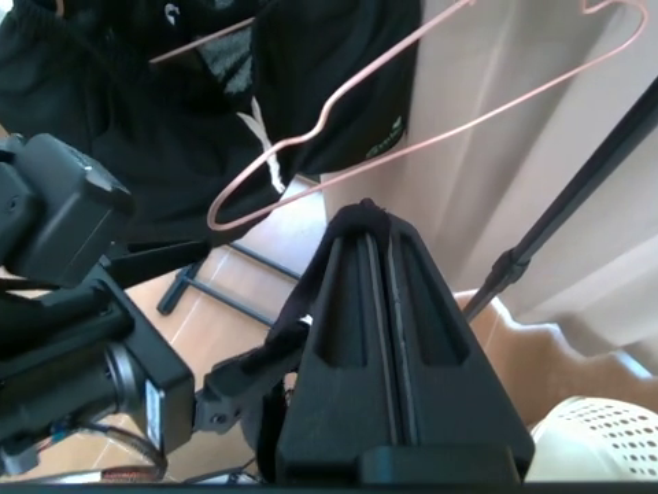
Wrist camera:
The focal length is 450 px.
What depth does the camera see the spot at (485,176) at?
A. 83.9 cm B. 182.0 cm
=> A
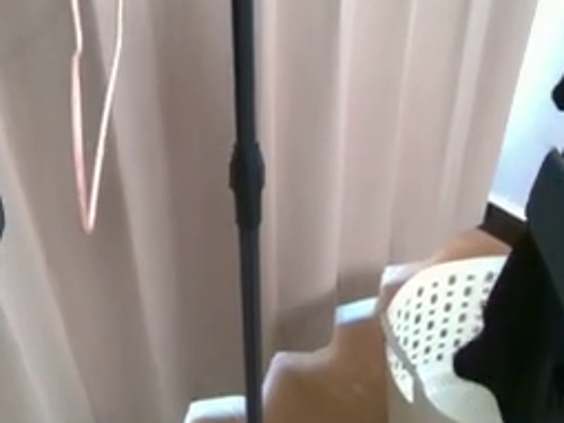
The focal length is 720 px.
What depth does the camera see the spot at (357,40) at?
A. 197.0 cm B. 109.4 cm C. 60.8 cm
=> B
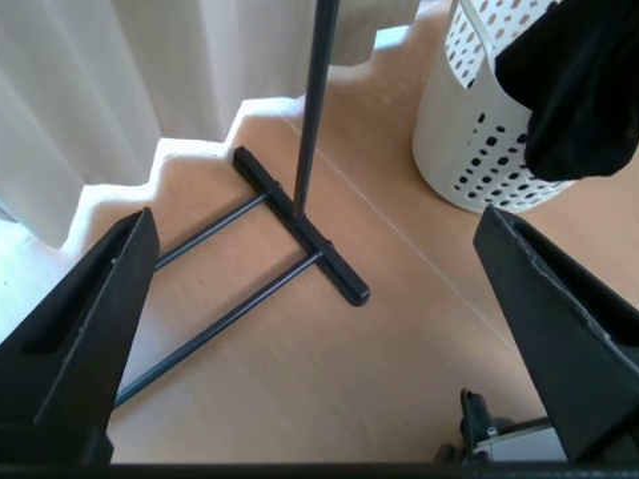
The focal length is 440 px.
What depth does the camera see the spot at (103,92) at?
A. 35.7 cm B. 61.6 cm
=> B
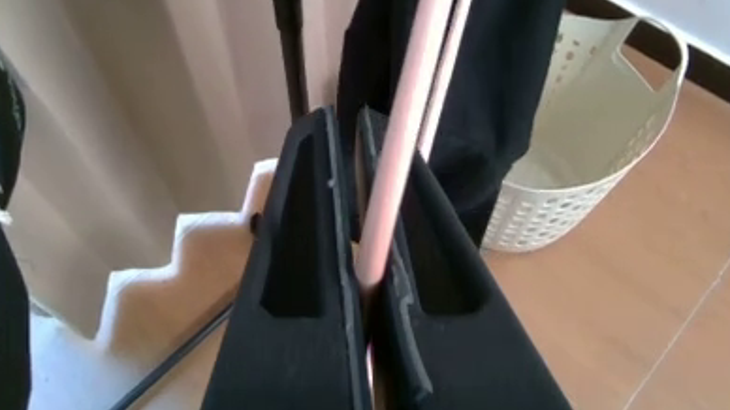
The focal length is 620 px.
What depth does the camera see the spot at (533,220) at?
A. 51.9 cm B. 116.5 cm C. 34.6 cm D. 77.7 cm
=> B
